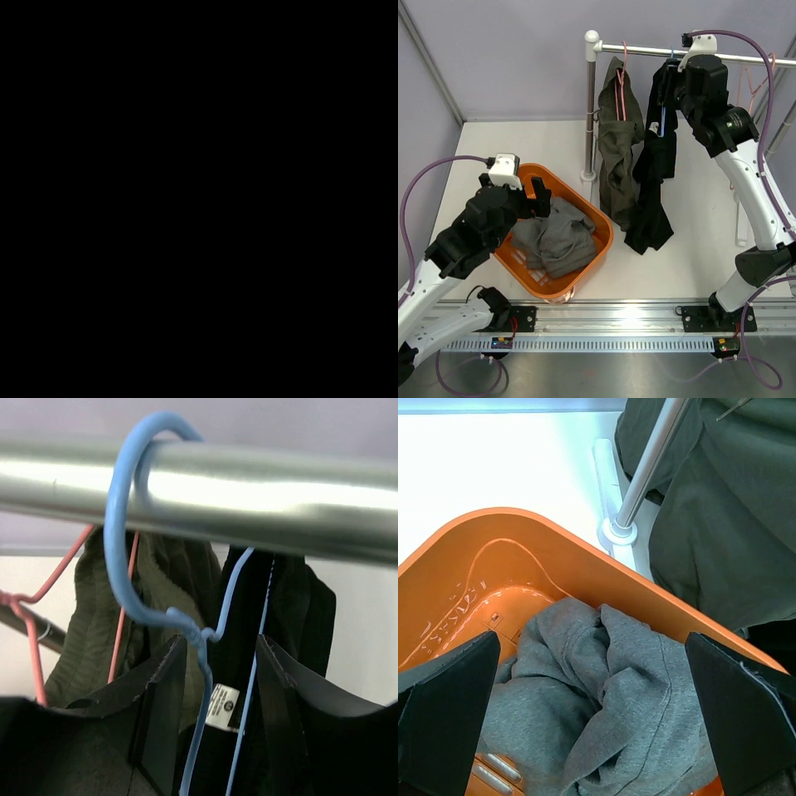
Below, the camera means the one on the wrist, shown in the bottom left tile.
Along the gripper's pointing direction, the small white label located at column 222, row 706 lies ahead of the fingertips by 1.5cm.
